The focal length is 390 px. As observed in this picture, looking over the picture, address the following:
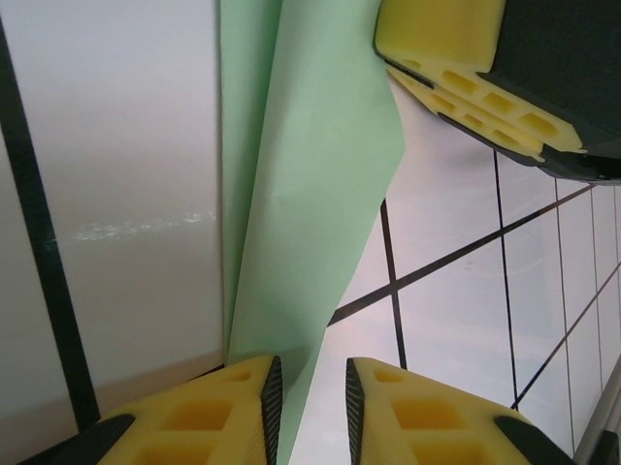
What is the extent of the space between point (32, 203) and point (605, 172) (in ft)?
0.49

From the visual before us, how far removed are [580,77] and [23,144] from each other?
110 mm

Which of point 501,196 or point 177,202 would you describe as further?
point 501,196

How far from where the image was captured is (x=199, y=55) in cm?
8.9

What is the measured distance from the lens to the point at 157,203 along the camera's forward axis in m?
0.08

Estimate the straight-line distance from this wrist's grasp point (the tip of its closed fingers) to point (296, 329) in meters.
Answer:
0.02

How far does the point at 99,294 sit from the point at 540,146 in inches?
5.01

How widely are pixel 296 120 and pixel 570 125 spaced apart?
0.07m

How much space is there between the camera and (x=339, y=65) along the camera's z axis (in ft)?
0.35

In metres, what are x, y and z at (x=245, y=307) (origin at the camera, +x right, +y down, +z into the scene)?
(-0.016, 0.018, 0.096)

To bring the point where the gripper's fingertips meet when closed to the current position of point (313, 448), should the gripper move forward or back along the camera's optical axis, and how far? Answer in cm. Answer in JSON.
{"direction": "forward", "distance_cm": 1.9}

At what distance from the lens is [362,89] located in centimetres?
11.9

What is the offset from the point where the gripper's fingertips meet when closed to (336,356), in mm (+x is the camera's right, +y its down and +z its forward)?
(7, 4, 26)

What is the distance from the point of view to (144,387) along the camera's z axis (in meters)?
0.08

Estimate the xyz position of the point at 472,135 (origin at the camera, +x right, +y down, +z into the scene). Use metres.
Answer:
(0.062, -0.038, 0.145)

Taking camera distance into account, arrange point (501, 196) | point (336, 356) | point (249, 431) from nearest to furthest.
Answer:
1. point (249, 431)
2. point (336, 356)
3. point (501, 196)

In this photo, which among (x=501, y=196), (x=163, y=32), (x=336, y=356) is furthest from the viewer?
(x=501, y=196)

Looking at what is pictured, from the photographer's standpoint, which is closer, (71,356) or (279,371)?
(71,356)

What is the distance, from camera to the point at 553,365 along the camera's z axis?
26.5 centimetres

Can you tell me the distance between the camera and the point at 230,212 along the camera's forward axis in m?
0.09

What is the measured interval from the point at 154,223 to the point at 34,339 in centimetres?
3.0

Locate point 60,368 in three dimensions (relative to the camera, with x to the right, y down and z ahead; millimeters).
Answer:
(-46, 25, 70)

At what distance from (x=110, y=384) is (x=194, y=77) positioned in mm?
69

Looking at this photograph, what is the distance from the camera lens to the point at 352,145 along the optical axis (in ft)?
0.39

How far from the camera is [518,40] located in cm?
8.2

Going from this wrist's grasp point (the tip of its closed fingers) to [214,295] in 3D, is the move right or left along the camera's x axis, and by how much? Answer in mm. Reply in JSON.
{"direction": "left", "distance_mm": 24}

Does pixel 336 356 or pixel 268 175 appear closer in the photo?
pixel 268 175
